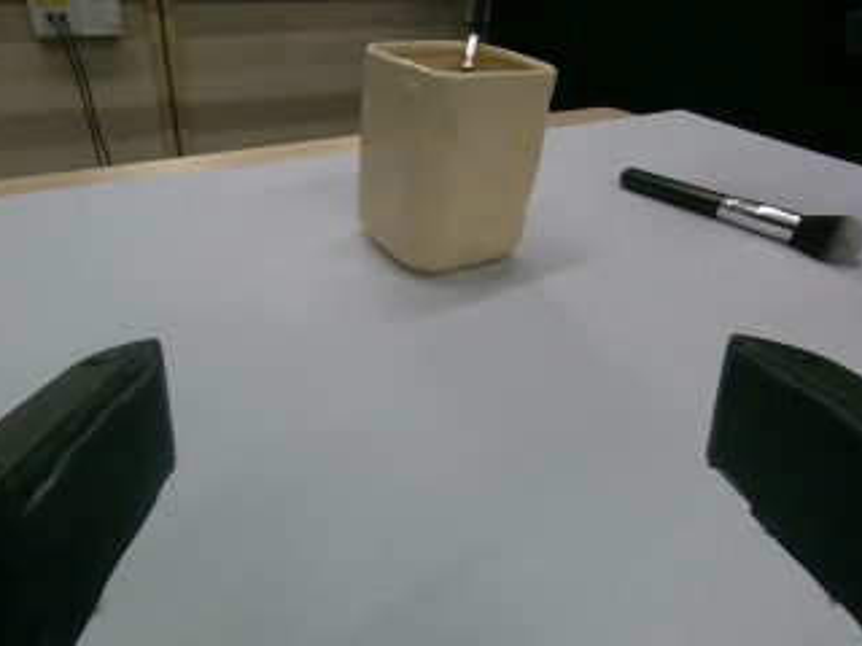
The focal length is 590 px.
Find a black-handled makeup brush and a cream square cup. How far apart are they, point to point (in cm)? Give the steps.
Black-handled makeup brush: pixel (828, 235), depth ≈ 37.4 cm
Cream square cup: pixel (451, 119), depth ≈ 27.4 cm
Gap across the image ≈ 25.8 cm
Depth gap = 37.4 − 27.4 = 10.0 cm
Total distance = √(gap across the image² + depth gap²) = √(25.8² + 10.0²) = 27.7 cm
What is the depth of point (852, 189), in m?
0.496
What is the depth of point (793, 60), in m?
1.008
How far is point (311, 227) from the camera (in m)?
0.370
